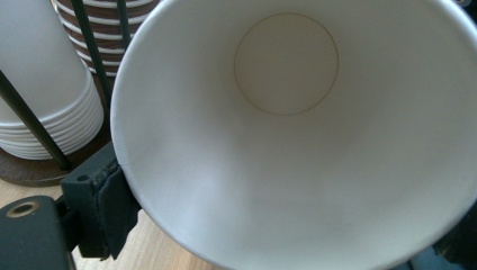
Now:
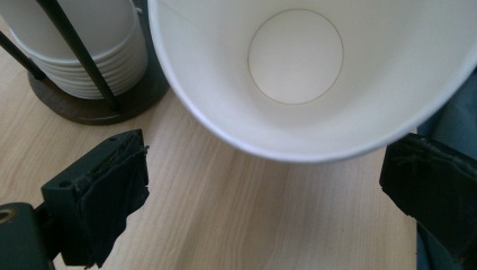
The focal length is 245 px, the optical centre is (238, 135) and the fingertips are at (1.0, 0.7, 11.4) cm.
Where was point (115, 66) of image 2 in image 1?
[65, 126]
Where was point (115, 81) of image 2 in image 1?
[65, 140]
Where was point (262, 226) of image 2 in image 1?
out of view
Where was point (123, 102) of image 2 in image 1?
[74, 161]
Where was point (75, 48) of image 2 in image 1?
[20, 111]
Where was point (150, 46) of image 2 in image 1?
[106, 104]
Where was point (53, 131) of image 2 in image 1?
out of view
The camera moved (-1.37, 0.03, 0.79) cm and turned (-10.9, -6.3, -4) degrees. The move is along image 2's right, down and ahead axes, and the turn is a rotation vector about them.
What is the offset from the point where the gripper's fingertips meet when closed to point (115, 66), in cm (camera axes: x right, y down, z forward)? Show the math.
In image 1: (65, 126)
Lens distortion: small
With the camera's turn undone = (65, 126) rotated by (10.9, 6.3, 4) degrees = (101, 70)
Shift in x = 101 - 115 = -14 px
Pixels from centre = 101 - 238 = -137 px
Depth = (focal length · move right - pixels from centre · move ahead) / shift = (245 · (-1.37) - (-137) · 0.79) / (-14) = (-335.65 - (-108.23)) / (-14) = -227.42 / (-14) = 16.2 cm
Right of the camera = (x - centre x) · depth / focal length = (115 - 238) · 16.2 / 245 = -8.1 cm
Down from the camera = (y - centre y) · depth / focal length = (66 - 135) · 16.2 / 245 = -4.6 cm
From the fingertips = (right, down, depth) - fingertips = (-8.1, -4.6, 16.2) - (1.0, 0.7, 11.4) = (-9.1, -5.3, 4.8) cm
Between the fingers? no
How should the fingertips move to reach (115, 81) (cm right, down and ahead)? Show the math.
In image 1: (65, 140)
Lens distortion: small
With the camera's turn undone = (65, 140) rotated by (10.9, 6.3, 4) degrees = (102, 84)
Shift in x = 102 - 115 = -13 px
Pixels from centre = 102 - 238 = -136 px
Depth = (focal length · move right - pixels from centre · move ahead) / shift = (245 · (-1.37) - (-136) · 0.79) / (-13) = (-335.65 - (-107.44)) / (-13) = -228.21 / (-13) = 17.6 cm
Right of the camera = (x - centre x) · depth / focal length = (115 - 238) · 17.6 / 245 = -8.8 cm
Down from the camera = (y - centre y) · depth / focal length = (81 - 135) · 17.6 / 245 = -3.9 cm
From the fingertips = (right, down, depth) - fingertips = (-8.8, -3.9, 17.6) - (1.0, 0.7, 11.4) = (-9.8, -4.6, 6.2) cm
Between the fingers? no
